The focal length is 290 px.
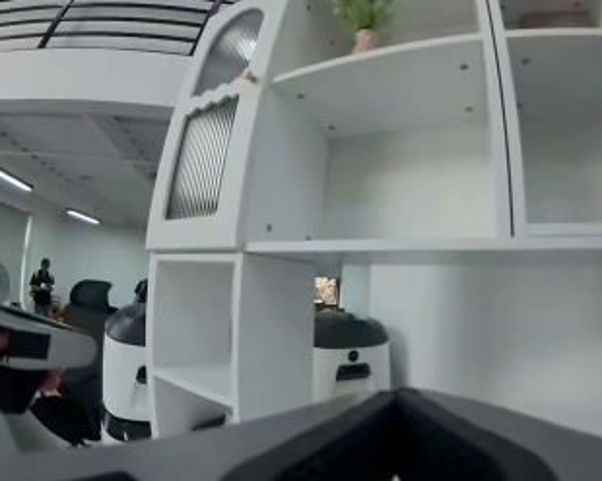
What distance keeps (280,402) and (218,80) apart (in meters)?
0.683

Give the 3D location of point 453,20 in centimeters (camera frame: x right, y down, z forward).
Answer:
(33.8, -56.4, 56.3)

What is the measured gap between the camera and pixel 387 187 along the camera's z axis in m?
0.620

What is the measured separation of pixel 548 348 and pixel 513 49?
709 millimetres

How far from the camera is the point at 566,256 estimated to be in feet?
0.913

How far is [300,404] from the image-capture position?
0.594 meters

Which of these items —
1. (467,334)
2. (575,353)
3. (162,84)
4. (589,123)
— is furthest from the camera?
(162,84)

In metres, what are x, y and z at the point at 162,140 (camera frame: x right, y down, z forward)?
(-1.431, -0.978, 2.960)

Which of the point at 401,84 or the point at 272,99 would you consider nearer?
the point at 401,84

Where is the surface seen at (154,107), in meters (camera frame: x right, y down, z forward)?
(-1.094, -0.928, 2.062)

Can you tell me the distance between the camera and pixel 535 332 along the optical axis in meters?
0.601

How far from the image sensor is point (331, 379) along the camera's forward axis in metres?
1.206

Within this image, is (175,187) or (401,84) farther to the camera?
(175,187)

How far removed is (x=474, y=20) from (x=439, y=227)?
547 mm

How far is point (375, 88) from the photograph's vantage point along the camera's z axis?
0.497m

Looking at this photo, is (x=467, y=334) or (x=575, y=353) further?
(x=467, y=334)

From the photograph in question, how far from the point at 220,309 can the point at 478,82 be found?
0.779 meters

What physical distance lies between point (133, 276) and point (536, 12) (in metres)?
7.008

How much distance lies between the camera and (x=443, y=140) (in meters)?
0.558

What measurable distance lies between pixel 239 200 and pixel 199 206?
0.123 metres

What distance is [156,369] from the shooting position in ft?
2.031

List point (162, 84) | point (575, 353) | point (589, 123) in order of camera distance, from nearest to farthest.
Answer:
point (589, 123) → point (575, 353) → point (162, 84)

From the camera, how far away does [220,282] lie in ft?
2.588
